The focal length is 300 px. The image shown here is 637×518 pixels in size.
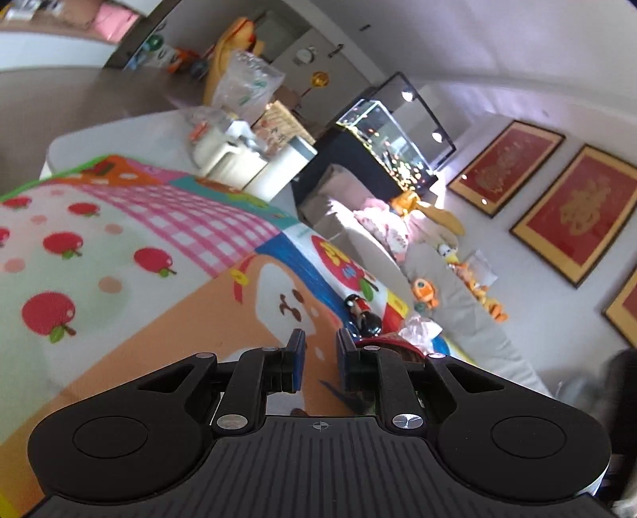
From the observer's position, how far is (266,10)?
150.65 inches

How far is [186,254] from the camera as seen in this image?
20.7cm

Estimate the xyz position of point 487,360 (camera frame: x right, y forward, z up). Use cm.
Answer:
(79.8, 119.6, -46.0)

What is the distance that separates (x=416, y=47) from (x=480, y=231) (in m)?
2.840

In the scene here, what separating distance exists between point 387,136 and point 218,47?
1.556 meters

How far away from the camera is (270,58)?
4.551m

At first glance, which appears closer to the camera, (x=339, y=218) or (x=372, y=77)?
(x=339, y=218)

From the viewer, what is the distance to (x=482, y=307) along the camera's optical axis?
1.413 metres

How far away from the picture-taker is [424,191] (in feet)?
8.438

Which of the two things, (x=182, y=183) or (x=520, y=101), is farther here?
(x=520, y=101)

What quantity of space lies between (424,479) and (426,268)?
1.925 meters

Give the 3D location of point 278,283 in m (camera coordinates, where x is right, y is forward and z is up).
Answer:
(-0.038, 0.275, -0.019)

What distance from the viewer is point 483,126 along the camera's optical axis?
2533mm

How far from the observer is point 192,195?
0.368 meters

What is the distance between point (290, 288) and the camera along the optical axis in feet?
0.940

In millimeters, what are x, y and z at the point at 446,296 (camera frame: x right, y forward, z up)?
(732, 1610, -193)

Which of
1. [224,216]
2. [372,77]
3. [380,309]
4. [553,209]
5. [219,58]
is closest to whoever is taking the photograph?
[224,216]

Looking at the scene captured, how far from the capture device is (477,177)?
2.254 metres

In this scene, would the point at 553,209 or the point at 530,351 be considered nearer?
the point at 530,351

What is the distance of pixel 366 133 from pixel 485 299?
5.205 ft

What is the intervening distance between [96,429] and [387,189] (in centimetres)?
250.9

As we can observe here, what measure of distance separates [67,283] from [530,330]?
179.1cm

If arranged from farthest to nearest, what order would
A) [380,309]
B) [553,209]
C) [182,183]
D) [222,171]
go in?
[553,209]
[222,171]
[380,309]
[182,183]
